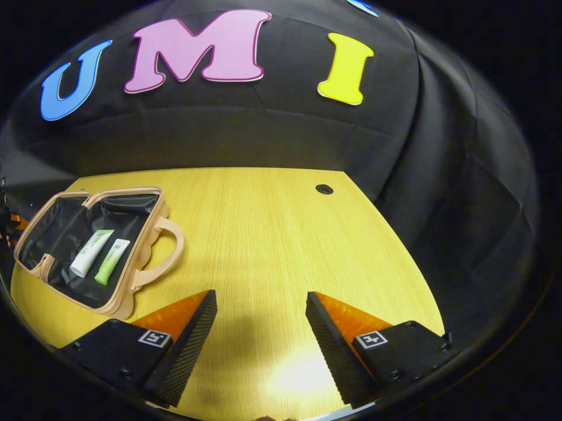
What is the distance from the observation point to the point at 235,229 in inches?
15.06

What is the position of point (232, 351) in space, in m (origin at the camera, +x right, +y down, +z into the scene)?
(-0.057, 0.219, 0.179)

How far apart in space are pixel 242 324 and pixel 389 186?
83.1cm

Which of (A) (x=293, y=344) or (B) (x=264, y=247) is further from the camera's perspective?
(B) (x=264, y=247)

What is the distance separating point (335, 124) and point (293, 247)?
0.45 metres

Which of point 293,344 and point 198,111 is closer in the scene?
point 293,344

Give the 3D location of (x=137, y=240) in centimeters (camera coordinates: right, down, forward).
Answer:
(-22.3, 5.3, 22.8)

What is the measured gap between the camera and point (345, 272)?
0.33 m

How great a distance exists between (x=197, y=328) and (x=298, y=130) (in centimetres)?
57.9

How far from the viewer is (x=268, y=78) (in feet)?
1.21

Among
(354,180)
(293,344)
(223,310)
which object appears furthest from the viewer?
(354,180)

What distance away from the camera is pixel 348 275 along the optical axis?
320 mm

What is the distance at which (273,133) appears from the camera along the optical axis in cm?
51.7

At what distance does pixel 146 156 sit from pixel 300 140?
0.50 meters

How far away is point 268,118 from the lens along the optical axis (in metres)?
0.47

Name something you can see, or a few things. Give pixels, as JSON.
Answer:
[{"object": "beige black-lined zip suitcase", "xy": [96, 245]}]

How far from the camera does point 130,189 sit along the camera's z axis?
318mm

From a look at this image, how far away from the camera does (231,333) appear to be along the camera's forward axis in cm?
20.4
